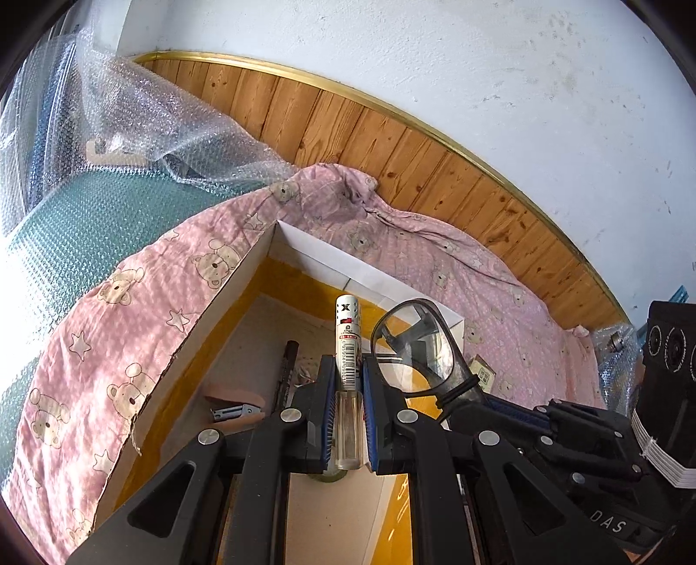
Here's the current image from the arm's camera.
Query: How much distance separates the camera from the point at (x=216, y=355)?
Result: 23.9 centimetres.
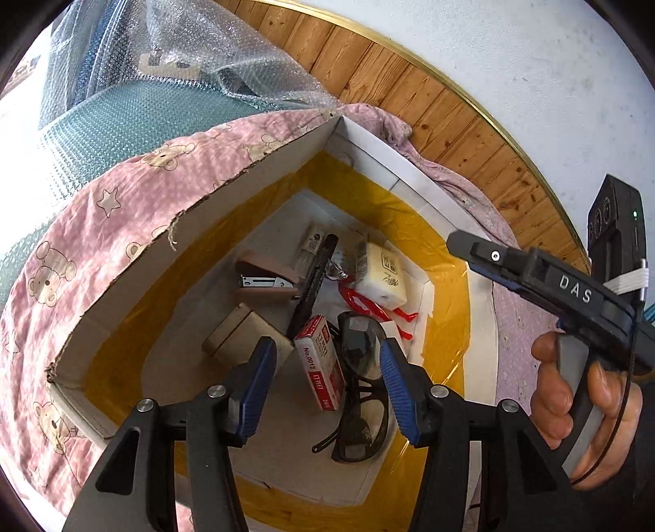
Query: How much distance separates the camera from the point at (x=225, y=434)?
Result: 6.2 centimetres.
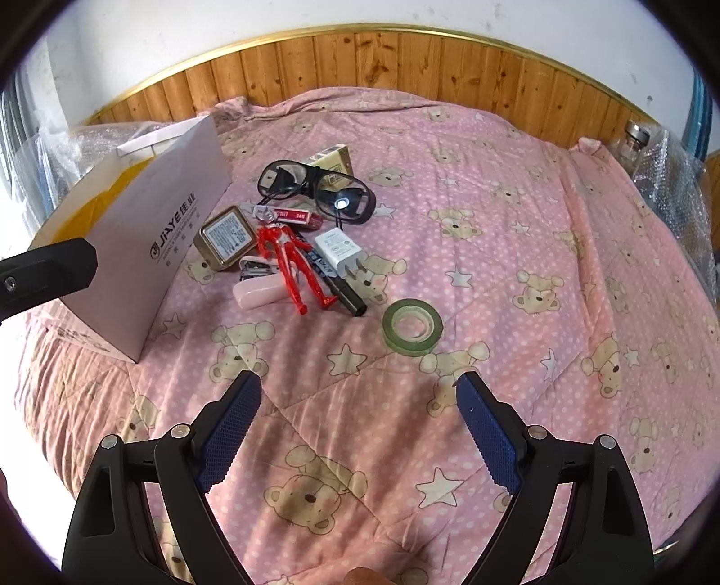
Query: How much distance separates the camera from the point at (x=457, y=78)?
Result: 44.1 centimetres.
